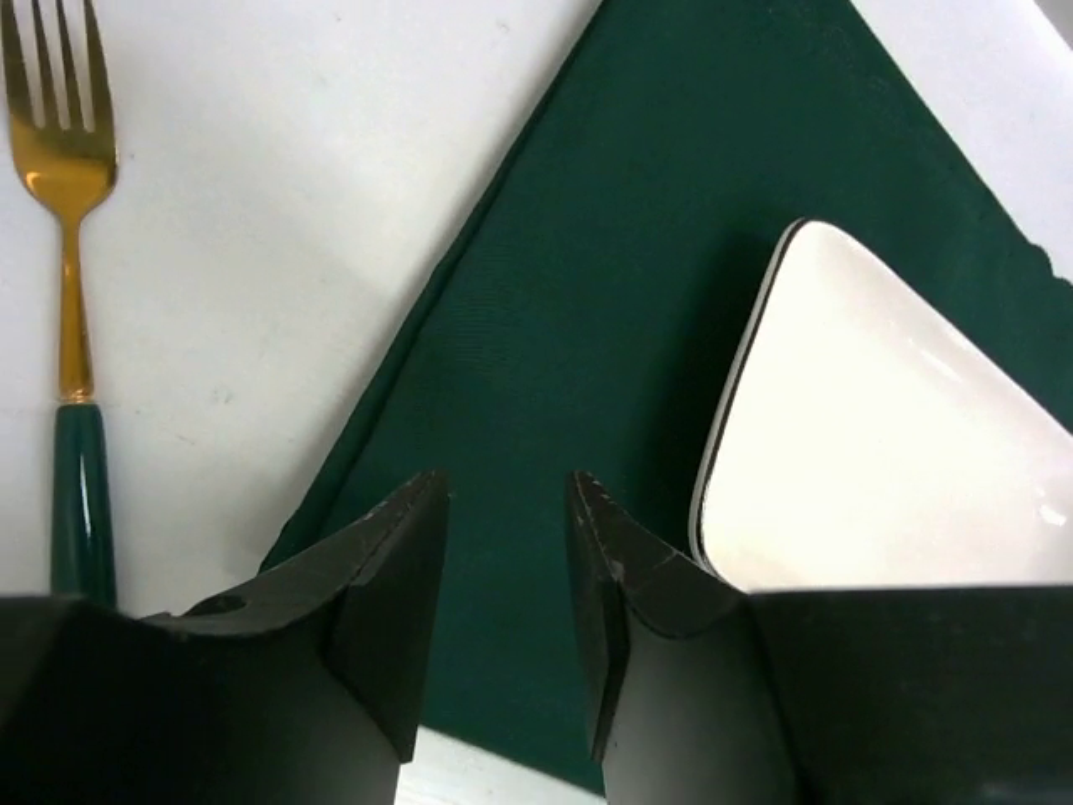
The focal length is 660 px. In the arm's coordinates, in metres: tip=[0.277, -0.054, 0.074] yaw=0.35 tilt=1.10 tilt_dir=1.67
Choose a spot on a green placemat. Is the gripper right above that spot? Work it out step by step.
Green placemat: at (567, 342)
Where the gripper would land: (433, 492)
Offset right in the image ≈ 0.047 m
Offset up in the image ≈ 0.052 m
Image right, in the arm's axes = (cos(yaw), sin(yaw)) = (cos(0.35), sin(0.35)) = (0.939, 0.343)
Image up, in the arm's axes = (-sin(yaw), cos(yaw)) = (-0.343, 0.939)
Move = offset right · image right + offset up · image up = 0.047 · (0.939, 0.343) + 0.052 · (-0.343, 0.939) = (0.026, 0.065) m
Target = tip + move = (0.277, -0.054) + (0.026, 0.065) = (0.303, 0.011) m
Length of the move = √(0.026² + 0.065²) = 0.070 m
Lined up (within 0.02 m)? 0.070 ≥ 0.02, so no
